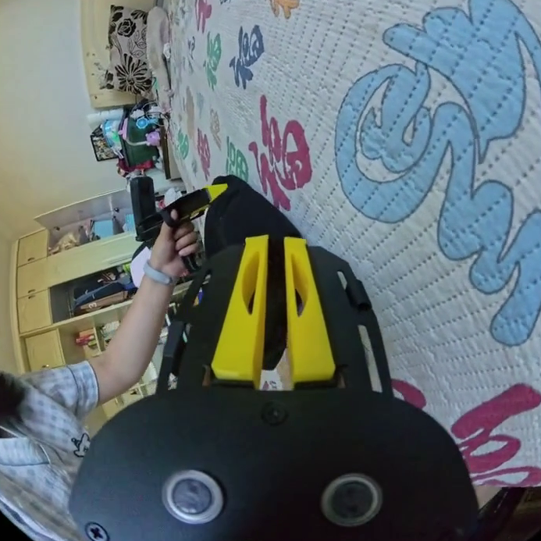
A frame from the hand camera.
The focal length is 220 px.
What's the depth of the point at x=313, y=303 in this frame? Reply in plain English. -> The point at x=313, y=303 appears at a camera distance of 8.2 cm.
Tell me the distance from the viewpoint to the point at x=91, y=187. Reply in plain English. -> In camera coordinates, the point at x=91, y=187 has a depth of 142.7 cm.
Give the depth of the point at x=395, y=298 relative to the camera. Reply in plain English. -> The distance from the camera to the point at x=395, y=298 is 10.3 cm.
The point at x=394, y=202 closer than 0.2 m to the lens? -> Yes.
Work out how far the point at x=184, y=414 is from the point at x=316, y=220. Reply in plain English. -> The straight-line distance between the point at x=184, y=414 and the point at x=316, y=220 is 12.5 cm.
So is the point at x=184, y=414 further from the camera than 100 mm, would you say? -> No.
